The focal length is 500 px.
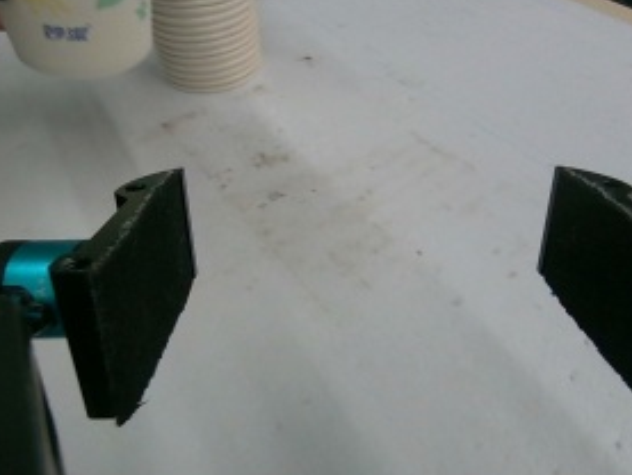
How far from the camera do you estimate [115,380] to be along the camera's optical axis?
0.076 meters

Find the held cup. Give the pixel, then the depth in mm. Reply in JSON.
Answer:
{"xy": [74, 5], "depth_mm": 169}

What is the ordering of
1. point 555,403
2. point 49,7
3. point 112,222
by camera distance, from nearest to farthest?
point 112,222, point 49,7, point 555,403

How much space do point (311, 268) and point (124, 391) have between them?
0.163 metres

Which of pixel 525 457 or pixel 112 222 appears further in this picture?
pixel 525 457

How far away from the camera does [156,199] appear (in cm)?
9.7

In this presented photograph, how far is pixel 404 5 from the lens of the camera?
1.382ft

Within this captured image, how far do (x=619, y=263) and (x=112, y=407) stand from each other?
0.088 metres

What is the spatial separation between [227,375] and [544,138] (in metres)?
0.233

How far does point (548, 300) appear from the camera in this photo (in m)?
0.223

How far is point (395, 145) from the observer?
0.979 ft

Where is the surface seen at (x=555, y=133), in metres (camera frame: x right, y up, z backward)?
(0.149, 0.065, -0.303)

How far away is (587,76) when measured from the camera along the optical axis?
13.58 inches

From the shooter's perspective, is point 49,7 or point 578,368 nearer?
point 49,7

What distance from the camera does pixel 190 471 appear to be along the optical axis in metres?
0.181

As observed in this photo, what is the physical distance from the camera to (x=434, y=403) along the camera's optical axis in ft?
0.638

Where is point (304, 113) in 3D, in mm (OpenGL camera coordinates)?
(-7, 81, -321)
